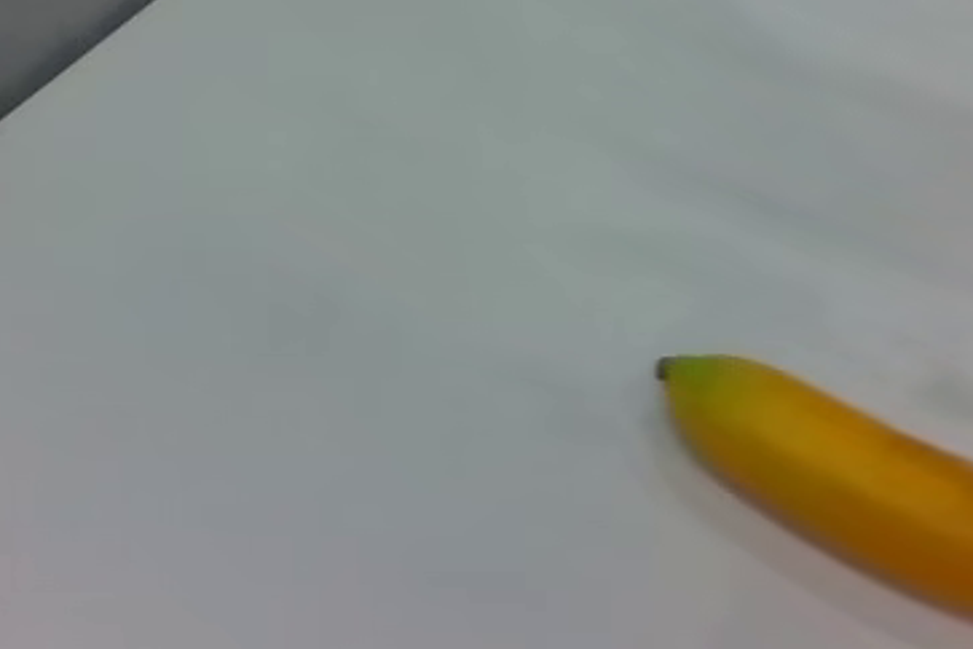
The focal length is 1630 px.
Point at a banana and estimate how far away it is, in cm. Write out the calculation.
Pixel: (912, 505)
Opposite edges: (866, 570), (915, 437)
Size in the image = √((915 - 866)² + (570 - 437)²) = 142 px
True size ≈ 4.3 cm
Distance from the camera = focal length · true size / size in the image = 1630 · 4.3 / 142 = 49.4 cm
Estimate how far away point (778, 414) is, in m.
0.511
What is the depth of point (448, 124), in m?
0.687
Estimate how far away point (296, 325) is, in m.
0.611
